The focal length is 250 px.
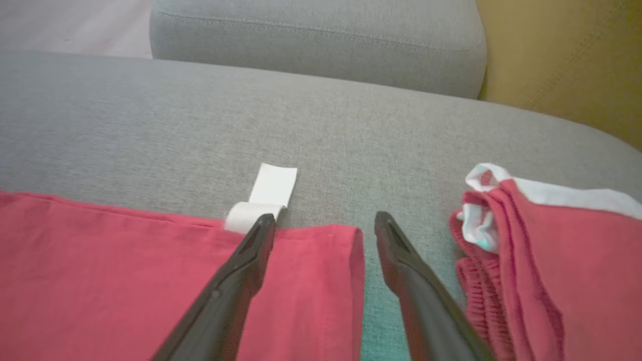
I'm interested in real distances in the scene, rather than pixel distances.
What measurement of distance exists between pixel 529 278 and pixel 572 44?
0.35 m

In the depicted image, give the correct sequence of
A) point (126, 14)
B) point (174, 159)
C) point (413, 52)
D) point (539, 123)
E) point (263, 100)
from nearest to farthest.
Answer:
1. point (174, 159)
2. point (263, 100)
3. point (539, 123)
4. point (413, 52)
5. point (126, 14)

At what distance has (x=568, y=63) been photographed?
285mm

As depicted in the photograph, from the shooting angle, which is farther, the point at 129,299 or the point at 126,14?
the point at 126,14

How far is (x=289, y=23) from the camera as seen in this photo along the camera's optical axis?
34.8 cm

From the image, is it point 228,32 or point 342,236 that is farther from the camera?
point 228,32

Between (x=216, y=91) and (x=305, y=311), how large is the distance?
7.86 inches

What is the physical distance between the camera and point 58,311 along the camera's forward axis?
0.11m

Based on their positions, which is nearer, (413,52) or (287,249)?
(287,249)

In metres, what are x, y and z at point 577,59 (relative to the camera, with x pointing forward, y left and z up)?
(0.275, -0.304, 0.168)

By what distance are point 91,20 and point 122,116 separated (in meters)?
1.25

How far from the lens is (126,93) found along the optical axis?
0.21 meters

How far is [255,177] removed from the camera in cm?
16.5

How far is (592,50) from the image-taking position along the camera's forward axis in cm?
26.0

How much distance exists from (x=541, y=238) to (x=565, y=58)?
330mm

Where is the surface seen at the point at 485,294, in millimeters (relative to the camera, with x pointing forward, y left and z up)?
(116, -78, -45)

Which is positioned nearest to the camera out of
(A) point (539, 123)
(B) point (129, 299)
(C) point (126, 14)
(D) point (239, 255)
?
(D) point (239, 255)

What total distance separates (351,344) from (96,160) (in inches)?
7.85

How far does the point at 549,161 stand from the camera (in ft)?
0.67

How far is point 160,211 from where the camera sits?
0.482 ft

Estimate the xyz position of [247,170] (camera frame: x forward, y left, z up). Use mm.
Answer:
(167, 51, 20)

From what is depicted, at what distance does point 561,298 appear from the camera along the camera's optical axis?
90 millimetres

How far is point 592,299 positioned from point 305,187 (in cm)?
15.5
